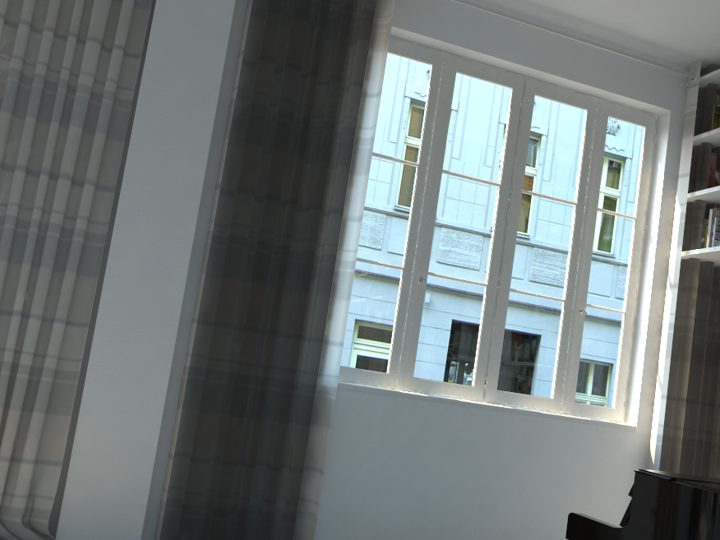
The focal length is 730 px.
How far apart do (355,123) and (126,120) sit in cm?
116

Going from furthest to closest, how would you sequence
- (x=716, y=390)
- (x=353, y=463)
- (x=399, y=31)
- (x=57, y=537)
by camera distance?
(x=716, y=390) → (x=399, y=31) → (x=353, y=463) → (x=57, y=537)

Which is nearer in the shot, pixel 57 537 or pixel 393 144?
pixel 57 537

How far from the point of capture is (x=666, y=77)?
4.71m

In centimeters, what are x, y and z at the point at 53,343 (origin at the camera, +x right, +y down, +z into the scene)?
(-140, 34, 330)

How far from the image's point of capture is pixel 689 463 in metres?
4.36

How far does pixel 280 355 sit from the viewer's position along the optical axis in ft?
12.3

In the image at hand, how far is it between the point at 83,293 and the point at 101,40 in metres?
1.22

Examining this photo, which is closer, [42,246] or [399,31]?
[42,246]

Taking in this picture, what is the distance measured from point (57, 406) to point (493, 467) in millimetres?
2338

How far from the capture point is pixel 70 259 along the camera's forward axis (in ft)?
11.0

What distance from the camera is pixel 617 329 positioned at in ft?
15.0

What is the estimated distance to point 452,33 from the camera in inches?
167

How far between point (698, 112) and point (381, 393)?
2750mm

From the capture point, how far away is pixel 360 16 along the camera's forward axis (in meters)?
4.01

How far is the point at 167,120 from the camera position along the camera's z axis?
355 cm

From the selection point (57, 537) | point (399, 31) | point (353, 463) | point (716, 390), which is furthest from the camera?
point (716, 390)

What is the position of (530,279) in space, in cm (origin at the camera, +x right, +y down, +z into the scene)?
(102, 6, 439)

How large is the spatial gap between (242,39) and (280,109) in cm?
41

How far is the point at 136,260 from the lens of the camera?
345cm

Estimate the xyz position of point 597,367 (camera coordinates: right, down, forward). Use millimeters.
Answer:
(1455, 602, 4490)

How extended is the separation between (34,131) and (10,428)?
137cm

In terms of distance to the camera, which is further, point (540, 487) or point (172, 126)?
point (540, 487)
